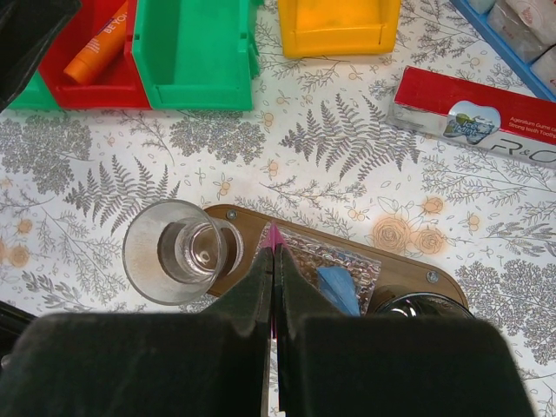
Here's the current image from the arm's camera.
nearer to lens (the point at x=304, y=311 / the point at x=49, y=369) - the point at x=49, y=369
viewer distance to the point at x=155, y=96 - 38.1cm
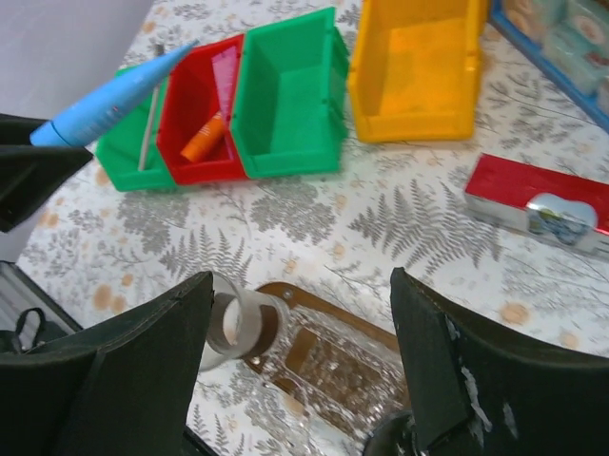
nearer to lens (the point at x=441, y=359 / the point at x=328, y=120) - the point at x=441, y=359
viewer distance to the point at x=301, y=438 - 38.6cm
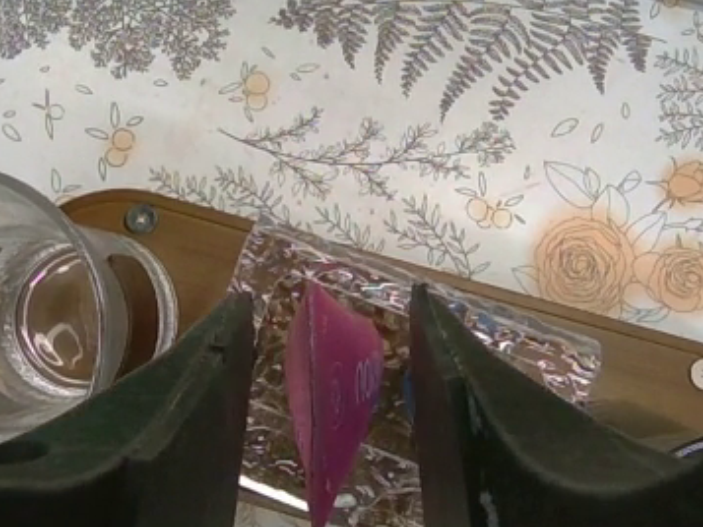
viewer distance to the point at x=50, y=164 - 32.0cm
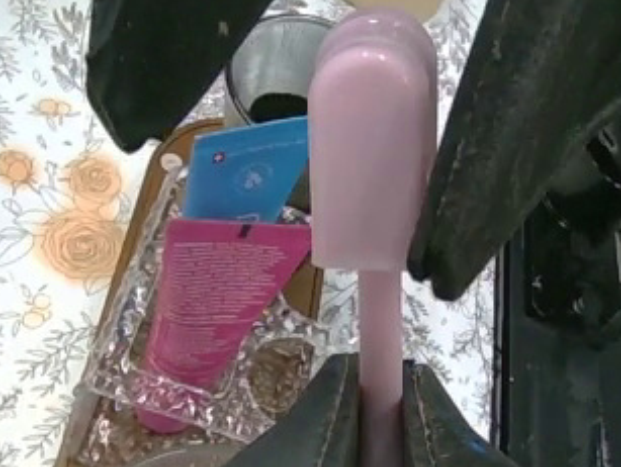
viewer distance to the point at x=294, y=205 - 33.5cm
